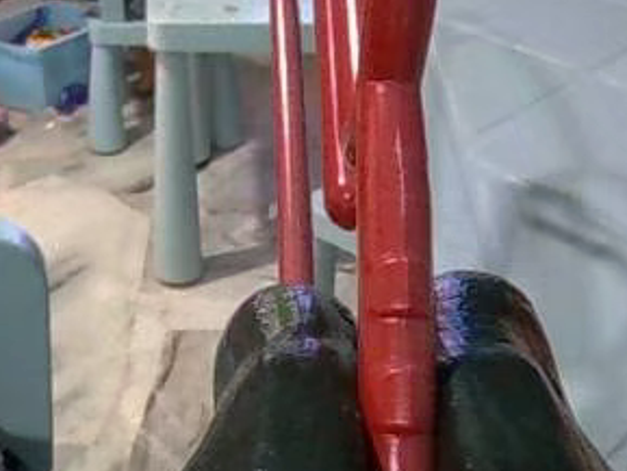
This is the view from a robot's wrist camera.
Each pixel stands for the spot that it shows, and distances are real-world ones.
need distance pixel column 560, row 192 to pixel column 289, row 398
0.239 metres
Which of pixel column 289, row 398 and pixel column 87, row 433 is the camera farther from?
pixel column 87, row 433
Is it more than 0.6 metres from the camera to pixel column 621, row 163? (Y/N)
N
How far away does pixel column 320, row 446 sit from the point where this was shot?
0.064 metres
